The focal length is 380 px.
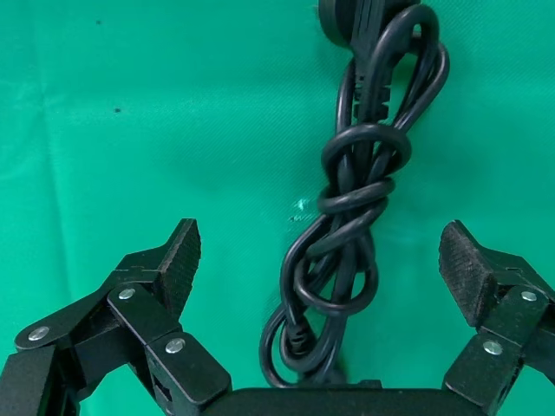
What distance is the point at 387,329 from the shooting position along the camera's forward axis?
21.2 cm

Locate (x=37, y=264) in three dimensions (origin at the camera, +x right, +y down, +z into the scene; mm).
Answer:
(-156, 37, 252)

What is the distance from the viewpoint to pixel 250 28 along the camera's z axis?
0.642ft

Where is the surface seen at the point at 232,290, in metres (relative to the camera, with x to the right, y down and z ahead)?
(-0.026, 0.050, 0.227)

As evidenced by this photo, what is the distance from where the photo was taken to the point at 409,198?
0.198 meters

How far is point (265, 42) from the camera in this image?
19.6 cm

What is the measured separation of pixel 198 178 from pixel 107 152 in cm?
5.7

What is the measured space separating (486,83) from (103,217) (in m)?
0.227

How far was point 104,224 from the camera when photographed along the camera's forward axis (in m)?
0.237

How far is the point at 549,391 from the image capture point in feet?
0.652

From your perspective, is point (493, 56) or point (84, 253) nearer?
point (493, 56)

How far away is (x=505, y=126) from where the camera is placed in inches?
7.19

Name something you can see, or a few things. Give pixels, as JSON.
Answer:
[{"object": "cord", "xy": [355, 217]}]

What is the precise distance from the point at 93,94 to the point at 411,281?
0.686 feet

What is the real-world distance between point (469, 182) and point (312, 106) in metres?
0.091

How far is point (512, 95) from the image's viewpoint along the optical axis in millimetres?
179
